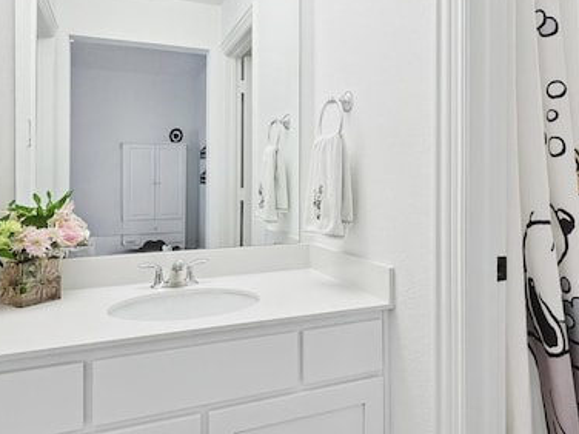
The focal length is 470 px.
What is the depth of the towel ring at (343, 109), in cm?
162.0
